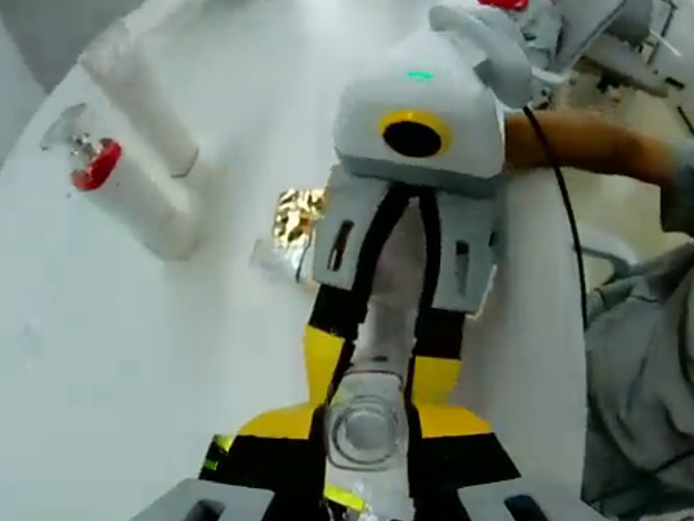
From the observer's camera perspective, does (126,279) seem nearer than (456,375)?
No

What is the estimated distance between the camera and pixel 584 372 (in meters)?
0.197

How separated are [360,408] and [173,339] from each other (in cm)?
21.0

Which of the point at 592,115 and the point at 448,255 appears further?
the point at 592,115

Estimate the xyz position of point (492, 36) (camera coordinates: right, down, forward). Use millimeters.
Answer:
(55, -86, 96)

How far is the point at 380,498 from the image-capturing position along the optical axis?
181 millimetres

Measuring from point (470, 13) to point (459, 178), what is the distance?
0.075 m

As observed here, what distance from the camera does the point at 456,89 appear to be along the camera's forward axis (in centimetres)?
9.8

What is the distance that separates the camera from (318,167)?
0.302 metres

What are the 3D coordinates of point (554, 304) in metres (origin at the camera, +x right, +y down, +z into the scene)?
(0.164, 0.036, 0.224)

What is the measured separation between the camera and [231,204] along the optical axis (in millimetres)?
294

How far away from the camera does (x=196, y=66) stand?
434 mm

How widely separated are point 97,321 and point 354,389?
298mm

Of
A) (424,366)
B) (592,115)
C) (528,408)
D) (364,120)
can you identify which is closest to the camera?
(364,120)

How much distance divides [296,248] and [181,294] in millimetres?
111

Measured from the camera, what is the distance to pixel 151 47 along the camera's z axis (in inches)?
20.84

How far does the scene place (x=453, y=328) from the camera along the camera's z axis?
14.2 centimetres

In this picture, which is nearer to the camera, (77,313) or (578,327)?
(578,327)

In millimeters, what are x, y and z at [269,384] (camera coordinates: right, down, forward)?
(-56, 90, 223)

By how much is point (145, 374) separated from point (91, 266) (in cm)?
15.4

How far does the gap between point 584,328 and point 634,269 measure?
13.52 inches

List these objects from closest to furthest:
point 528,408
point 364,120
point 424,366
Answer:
point 364,120, point 424,366, point 528,408

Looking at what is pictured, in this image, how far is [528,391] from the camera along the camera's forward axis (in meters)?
0.200
